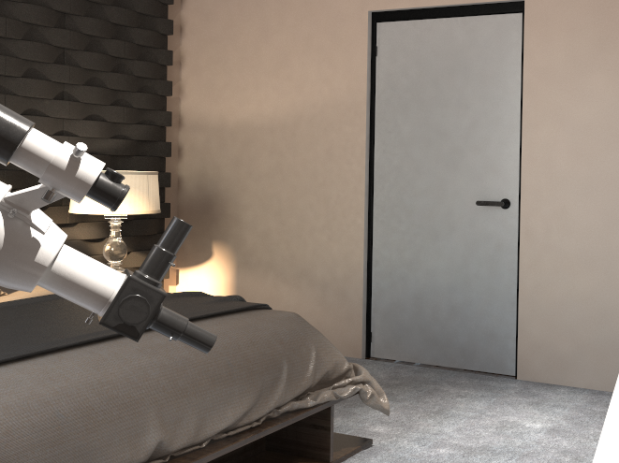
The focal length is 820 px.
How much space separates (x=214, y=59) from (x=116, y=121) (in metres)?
0.79

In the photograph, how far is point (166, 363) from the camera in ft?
8.67

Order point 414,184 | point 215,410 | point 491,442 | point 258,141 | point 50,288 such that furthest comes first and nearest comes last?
point 258,141 > point 414,184 > point 491,442 > point 215,410 > point 50,288

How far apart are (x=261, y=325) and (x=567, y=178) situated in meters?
1.98

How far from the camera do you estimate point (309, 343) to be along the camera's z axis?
10.5 ft

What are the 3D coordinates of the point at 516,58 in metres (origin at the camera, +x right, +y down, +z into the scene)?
(1.14, -0.96, 4.41)

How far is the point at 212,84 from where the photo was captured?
18.4ft

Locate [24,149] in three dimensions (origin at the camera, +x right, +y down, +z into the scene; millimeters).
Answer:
(-245, -74, 775)

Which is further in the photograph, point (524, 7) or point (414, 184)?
point (414, 184)

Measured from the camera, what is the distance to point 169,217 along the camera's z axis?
5639 millimetres

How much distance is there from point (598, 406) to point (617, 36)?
1882 mm

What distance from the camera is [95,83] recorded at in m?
5.12

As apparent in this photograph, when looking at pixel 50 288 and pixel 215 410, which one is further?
pixel 215 410

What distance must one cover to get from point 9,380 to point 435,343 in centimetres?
291

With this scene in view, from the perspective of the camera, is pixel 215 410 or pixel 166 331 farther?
pixel 215 410

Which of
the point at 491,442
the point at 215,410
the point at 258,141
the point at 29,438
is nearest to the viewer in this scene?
the point at 29,438

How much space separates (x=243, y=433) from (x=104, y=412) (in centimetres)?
59

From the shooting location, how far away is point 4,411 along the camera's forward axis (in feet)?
7.22

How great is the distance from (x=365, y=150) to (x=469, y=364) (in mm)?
1403

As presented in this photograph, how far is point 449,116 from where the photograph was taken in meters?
4.67

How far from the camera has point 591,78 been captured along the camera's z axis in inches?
162

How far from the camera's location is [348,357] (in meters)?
5.07

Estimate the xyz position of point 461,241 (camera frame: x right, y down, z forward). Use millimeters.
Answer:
(863, 63, 4670)
